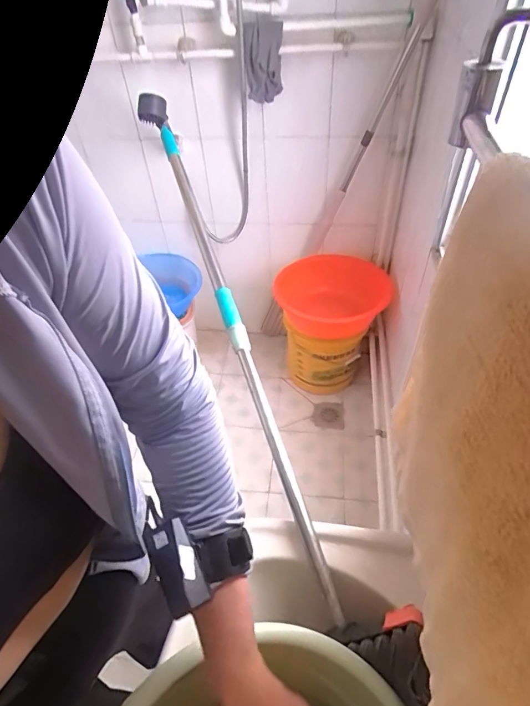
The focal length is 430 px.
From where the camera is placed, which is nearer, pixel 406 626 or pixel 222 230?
pixel 406 626

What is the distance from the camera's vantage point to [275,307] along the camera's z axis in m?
1.72

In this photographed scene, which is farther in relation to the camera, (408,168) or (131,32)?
(408,168)

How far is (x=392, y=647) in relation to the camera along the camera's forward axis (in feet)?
1.46

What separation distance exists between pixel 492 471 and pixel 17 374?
22.0 centimetres

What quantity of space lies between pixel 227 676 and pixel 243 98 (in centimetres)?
123.4

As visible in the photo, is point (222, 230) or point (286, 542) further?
point (222, 230)

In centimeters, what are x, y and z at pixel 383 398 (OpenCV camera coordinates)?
(39.4, 15.1, 144.8)

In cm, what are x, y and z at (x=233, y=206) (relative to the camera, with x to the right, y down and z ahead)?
(-10.3, -48.3, 143.6)

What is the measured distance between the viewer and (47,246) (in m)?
0.22

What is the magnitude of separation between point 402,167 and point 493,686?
4.150ft

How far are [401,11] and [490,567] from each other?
1.14 m

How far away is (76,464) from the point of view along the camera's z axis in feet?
0.82

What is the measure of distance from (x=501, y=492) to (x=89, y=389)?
20.4 centimetres

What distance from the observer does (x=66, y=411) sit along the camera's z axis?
0.23 metres

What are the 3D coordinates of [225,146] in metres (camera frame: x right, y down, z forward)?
(-0.119, -0.619, 1.302)

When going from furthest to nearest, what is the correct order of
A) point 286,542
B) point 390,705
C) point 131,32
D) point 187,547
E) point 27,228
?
1. point 131,32
2. point 286,542
3. point 390,705
4. point 187,547
5. point 27,228

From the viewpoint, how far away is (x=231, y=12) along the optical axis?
101.1 cm

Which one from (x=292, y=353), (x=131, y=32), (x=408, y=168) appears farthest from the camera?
(x=292, y=353)

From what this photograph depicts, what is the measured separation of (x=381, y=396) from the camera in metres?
1.46

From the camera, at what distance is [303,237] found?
4.835 ft

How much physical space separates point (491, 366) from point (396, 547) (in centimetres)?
45.1

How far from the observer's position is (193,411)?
377mm
